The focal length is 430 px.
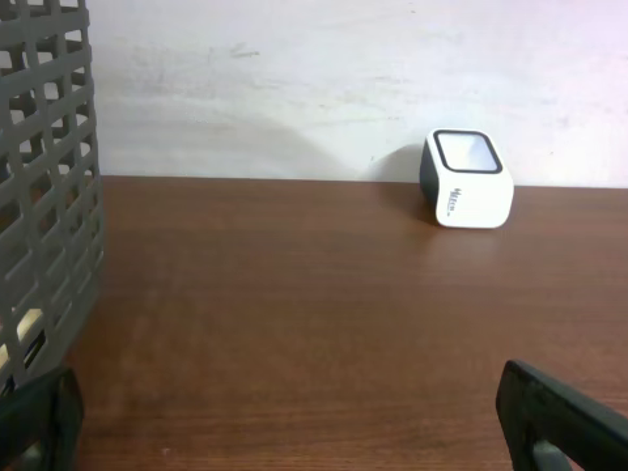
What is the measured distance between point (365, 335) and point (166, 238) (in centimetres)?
24.7

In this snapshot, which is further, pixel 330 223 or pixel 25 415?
pixel 330 223

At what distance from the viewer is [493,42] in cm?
56.1

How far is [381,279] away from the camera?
424 mm

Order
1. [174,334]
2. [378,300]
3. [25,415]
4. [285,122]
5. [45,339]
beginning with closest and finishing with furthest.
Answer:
1. [25,415]
2. [45,339]
3. [174,334]
4. [378,300]
5. [285,122]

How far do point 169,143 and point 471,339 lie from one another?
0.465 metres

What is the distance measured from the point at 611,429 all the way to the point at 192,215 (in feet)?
1.616

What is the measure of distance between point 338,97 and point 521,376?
21.17 inches

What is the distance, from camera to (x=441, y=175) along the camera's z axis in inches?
20.05

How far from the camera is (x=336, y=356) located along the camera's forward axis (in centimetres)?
33.0

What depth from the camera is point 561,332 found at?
14.66 inches

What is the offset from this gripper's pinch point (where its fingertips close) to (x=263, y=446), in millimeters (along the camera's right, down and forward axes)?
(-25, 97, 165)

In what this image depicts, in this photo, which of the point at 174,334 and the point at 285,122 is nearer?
the point at 174,334

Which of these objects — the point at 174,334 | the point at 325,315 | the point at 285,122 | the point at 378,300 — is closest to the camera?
the point at 174,334

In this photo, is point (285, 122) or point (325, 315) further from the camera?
point (285, 122)

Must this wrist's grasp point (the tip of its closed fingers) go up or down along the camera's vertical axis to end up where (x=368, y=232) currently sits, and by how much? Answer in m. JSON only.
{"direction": "up", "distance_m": 0.038}

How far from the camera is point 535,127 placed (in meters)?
0.625

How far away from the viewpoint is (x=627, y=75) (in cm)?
59.7

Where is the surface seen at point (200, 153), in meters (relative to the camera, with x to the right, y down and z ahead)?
(-0.164, -0.118, 0.606)

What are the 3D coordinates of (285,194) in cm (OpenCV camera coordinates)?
(-3.9, -5.7, 58.4)

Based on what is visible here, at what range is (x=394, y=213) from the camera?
551 millimetres

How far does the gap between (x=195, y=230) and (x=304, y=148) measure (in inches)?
8.52

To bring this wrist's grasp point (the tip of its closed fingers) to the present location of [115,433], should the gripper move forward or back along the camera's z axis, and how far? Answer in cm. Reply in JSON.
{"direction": "forward", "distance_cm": 16.3}

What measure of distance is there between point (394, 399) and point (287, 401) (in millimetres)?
75

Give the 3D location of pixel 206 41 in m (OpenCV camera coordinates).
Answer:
(-0.138, -0.247, 0.533)

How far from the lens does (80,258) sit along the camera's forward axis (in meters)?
0.291

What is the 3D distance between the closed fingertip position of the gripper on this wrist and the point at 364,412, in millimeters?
214
